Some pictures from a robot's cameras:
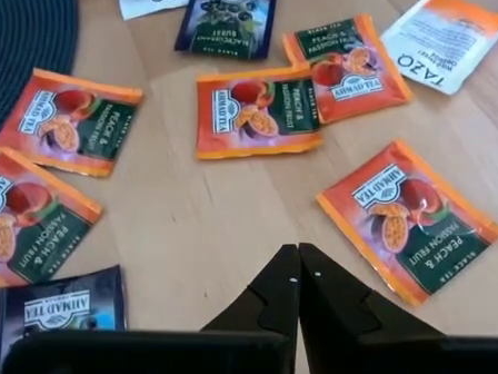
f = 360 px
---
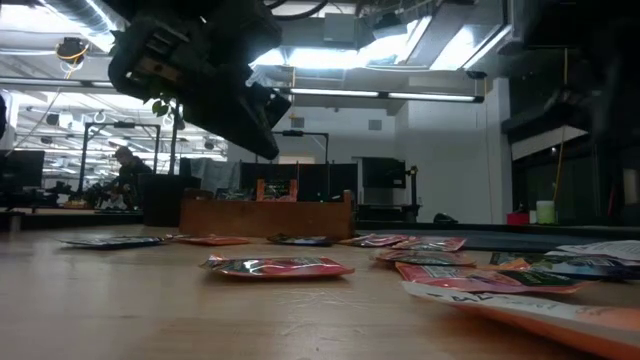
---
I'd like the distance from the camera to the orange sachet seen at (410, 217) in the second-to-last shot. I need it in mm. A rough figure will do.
192 mm
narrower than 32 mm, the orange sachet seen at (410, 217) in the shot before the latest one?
no
